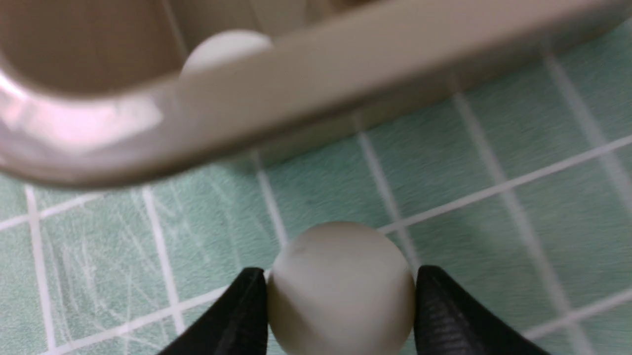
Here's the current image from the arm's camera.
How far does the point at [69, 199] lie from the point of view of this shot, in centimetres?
~15.9 cm
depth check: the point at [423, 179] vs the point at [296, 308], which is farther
The point at [423, 179]
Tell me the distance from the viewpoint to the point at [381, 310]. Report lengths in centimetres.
~10.7 cm
